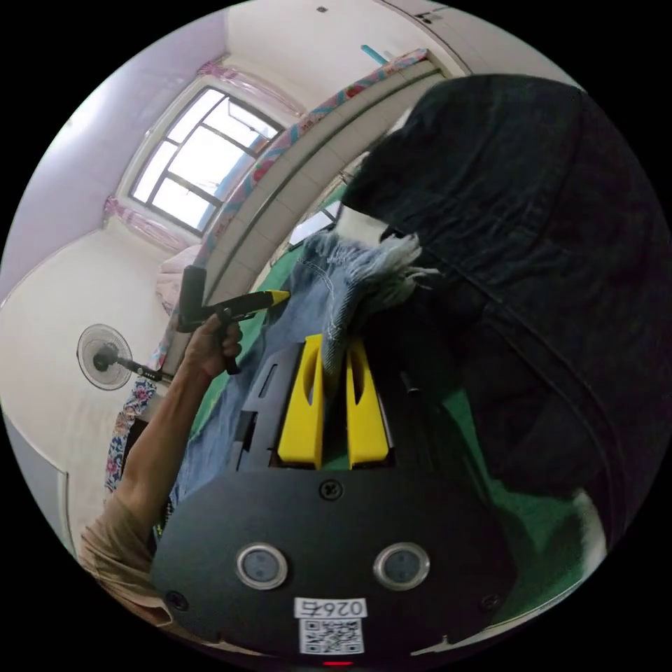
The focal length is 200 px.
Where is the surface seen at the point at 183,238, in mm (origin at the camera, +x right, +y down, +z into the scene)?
(-2715, -1817, 2545)

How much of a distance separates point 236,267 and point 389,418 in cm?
160.1

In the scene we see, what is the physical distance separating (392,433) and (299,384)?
4.4cm

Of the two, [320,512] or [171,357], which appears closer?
[320,512]

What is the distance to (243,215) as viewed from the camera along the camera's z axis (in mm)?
1115

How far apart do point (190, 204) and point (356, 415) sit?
425.8cm

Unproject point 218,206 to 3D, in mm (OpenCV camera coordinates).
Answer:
(-2115, -2391, 2604)

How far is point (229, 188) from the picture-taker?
2.503 m

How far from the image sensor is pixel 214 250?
1189mm

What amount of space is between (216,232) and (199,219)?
2.620 m

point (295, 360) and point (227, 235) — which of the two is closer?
point (295, 360)

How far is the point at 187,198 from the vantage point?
2283 mm

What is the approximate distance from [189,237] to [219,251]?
2.568 metres

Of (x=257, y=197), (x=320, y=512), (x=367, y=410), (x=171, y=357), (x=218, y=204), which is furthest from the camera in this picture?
(x=218, y=204)

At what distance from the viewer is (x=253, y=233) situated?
121.4cm

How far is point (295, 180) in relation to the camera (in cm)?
106.5

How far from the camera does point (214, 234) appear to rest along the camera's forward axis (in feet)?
3.679

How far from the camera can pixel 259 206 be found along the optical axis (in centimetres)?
111.2

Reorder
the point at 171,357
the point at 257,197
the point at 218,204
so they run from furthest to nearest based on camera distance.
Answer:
1. the point at 218,204
2. the point at 171,357
3. the point at 257,197

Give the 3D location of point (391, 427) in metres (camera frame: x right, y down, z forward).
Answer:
(0.020, 0.032, 0.067)

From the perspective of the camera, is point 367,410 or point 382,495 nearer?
point 382,495

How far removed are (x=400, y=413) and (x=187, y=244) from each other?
4022 millimetres

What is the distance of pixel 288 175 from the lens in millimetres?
1028
